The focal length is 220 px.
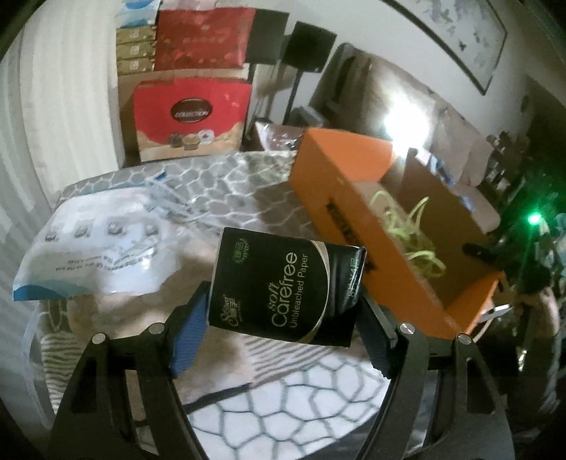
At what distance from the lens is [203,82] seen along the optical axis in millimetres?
448

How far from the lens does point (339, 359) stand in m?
0.17

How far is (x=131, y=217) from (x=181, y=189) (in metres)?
0.11

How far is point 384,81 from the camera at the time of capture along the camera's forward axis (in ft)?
2.50

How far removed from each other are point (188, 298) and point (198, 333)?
0.09 m

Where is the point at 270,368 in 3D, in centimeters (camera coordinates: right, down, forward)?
(-0.9, 12.0, 16.0)

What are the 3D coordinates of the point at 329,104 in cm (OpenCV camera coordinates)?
(23.9, -61.2, 94.3)

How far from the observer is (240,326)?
0.306ft

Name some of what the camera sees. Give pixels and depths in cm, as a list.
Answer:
- black tissue pack [283,294]: 9.4 cm
- large white plastic bag [99,248]: 13.3 cm

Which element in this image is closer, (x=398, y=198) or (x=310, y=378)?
(x=310, y=378)

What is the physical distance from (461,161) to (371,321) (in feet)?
5.95

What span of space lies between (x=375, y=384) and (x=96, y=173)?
0.60 m

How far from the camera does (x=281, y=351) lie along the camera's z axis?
0.17 meters

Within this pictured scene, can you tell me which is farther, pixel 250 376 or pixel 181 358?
pixel 250 376

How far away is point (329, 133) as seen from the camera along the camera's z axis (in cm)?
28.6

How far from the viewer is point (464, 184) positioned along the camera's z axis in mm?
1355

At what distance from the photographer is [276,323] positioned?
3.65 inches

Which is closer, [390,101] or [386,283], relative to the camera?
[386,283]
